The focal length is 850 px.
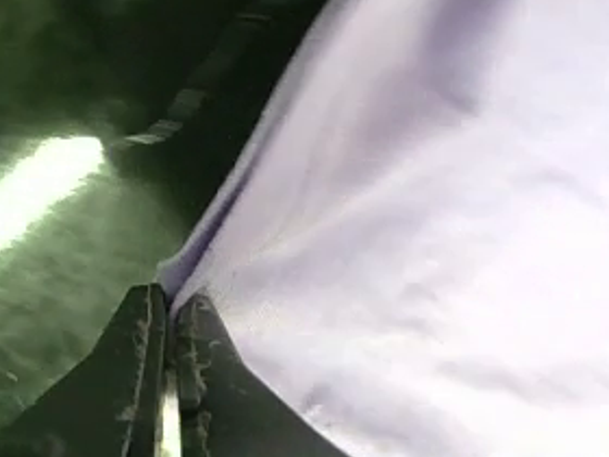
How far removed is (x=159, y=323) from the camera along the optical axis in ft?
0.406

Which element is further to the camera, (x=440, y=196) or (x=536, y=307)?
(x=536, y=307)

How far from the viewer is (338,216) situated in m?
0.224

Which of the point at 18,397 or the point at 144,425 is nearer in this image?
the point at 144,425

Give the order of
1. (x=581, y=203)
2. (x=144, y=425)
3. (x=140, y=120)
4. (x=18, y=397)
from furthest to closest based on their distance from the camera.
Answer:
(x=581, y=203)
(x=18, y=397)
(x=140, y=120)
(x=144, y=425)

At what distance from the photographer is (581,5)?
21.6cm

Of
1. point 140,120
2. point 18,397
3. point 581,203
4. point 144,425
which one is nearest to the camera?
point 144,425

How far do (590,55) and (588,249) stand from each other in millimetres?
59

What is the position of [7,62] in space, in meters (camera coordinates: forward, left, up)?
(0.181, 0.066, 0.037)

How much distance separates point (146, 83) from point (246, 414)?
0.119m

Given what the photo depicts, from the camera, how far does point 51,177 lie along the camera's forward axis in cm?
19.5

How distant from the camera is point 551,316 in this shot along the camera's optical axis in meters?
0.261

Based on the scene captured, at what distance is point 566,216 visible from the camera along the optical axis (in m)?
0.247

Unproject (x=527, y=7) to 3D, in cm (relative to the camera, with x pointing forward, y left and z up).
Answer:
(21.2, -5.3, 5.3)

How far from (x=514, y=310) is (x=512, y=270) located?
1.3cm

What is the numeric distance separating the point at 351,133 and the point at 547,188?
0.061 metres

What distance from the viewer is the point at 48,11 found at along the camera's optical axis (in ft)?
0.586

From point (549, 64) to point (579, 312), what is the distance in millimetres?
80

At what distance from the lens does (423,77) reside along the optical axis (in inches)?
8.36

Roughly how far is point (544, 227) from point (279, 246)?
7.7 centimetres

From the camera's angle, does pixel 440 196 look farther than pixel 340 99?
Yes

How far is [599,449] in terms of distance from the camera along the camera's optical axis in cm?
28.9

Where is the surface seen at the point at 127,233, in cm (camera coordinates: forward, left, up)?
(20.7, 4.4, -0.1)
